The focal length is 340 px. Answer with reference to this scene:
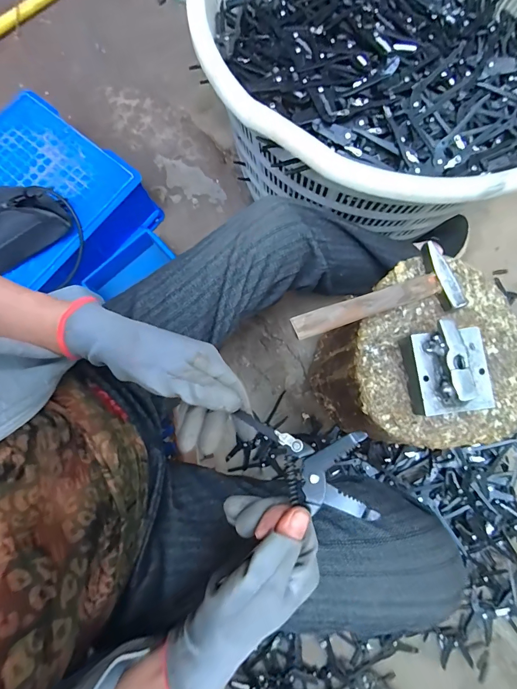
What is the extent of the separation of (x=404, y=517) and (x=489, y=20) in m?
0.770

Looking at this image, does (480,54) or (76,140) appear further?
(76,140)

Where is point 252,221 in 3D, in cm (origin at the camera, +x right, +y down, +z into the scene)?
(-0.8, -16.1, 44.9)

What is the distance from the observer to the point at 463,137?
0.505 metres

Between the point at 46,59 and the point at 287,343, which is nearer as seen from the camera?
the point at 287,343

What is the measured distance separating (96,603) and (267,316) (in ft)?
1.871

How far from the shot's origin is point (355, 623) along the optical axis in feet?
1.012

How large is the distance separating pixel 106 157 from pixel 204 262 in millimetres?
437

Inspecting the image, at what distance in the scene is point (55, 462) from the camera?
0.829ft

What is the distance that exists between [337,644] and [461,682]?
23.4 cm

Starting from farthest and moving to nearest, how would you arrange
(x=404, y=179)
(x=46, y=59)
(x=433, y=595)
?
(x=46, y=59)
(x=404, y=179)
(x=433, y=595)

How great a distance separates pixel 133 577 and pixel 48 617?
162mm

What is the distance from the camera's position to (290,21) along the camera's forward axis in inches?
21.13

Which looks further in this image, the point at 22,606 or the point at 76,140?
the point at 76,140

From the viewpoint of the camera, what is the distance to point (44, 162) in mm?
698

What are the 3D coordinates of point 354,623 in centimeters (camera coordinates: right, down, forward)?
(8.6, 25.2, 30.9)

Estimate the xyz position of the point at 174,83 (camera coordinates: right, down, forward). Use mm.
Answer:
(-211, -657, 862)

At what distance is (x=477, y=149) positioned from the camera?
0.500 meters

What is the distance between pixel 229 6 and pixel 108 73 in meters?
0.504

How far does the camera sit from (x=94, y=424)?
0.337 metres

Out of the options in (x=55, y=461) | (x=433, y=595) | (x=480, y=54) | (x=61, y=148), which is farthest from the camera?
(x=61, y=148)

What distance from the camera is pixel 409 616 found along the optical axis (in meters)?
0.296

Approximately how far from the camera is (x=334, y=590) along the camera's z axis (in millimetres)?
308
